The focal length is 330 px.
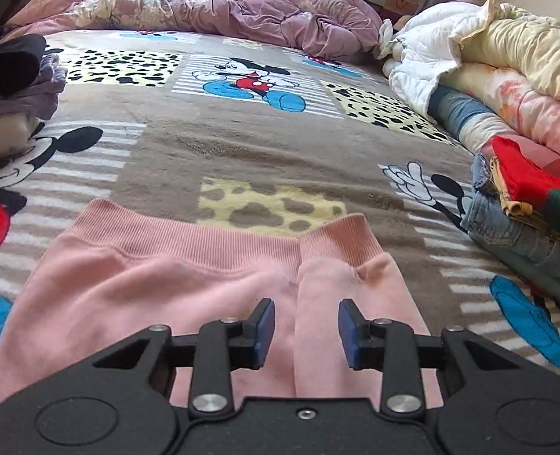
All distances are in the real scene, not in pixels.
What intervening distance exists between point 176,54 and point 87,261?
71.5 centimetres

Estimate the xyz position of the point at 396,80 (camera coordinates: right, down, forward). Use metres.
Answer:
(0.360, -0.468, 0.913)

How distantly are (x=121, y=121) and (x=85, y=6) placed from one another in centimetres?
104.8

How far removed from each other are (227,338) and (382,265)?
6.63 inches

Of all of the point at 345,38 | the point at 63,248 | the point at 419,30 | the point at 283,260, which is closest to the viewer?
the point at 63,248

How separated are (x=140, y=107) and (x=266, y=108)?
0.653ft

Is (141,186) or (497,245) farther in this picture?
(497,245)

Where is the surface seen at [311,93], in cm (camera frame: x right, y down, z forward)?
(6.1, -27.6, 63.6)

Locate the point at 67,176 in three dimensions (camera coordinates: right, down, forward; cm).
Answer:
(-20.3, -4.8, 26.1)

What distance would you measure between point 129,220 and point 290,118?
330mm

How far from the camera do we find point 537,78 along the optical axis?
1.497 ft

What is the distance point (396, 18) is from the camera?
137.8cm

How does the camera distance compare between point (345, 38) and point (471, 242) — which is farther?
point (345, 38)

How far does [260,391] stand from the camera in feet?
0.528

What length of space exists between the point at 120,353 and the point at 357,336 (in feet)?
0.233

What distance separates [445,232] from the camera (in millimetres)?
350

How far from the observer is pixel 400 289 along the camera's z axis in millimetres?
220

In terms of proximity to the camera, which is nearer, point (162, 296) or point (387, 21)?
point (162, 296)

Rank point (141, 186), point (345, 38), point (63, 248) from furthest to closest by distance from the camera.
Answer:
point (345, 38) > point (141, 186) > point (63, 248)

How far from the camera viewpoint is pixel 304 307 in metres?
0.198

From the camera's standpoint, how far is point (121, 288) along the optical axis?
0.595ft

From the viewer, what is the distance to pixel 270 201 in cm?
31.2

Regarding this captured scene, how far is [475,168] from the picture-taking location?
40.5 cm
